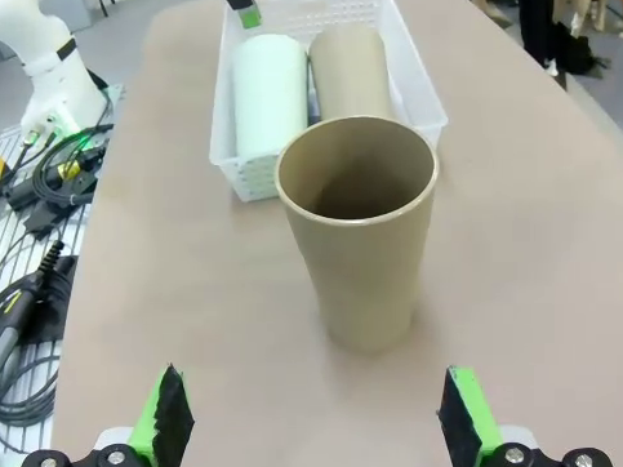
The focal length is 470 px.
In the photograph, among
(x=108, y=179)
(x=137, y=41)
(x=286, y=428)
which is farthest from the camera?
(x=137, y=41)

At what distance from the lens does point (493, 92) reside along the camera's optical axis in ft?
1.733

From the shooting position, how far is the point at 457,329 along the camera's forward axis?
1.113ft

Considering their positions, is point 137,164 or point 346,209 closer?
point 346,209

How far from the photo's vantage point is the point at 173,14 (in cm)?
86.7

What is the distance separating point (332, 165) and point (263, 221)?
16.8 cm

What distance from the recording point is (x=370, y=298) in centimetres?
27.3

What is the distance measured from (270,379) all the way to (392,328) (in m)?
0.099

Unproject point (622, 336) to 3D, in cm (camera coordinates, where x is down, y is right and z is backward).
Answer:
(8.0, 24.4, -30.6)

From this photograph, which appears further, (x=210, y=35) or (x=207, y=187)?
(x=210, y=35)

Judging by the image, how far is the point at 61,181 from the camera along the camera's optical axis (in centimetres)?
75.8

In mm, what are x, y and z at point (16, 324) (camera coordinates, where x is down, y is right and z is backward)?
(120, -391, -529)

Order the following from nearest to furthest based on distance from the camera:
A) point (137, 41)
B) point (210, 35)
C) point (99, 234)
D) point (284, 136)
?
point (284, 136) < point (99, 234) < point (210, 35) < point (137, 41)

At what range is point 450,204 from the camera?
1.383 feet

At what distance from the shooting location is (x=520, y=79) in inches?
21.31

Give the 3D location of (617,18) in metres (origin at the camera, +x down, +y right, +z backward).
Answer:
(-1.380, 1.958, -2.333)

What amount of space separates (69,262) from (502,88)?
0.641 m

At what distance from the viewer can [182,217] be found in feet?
1.517

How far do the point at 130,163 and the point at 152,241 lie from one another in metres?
0.147

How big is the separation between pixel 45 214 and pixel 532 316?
733 millimetres

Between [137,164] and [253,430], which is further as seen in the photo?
[137,164]

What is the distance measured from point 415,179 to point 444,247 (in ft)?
0.453

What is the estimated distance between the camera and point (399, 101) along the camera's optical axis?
0.531m
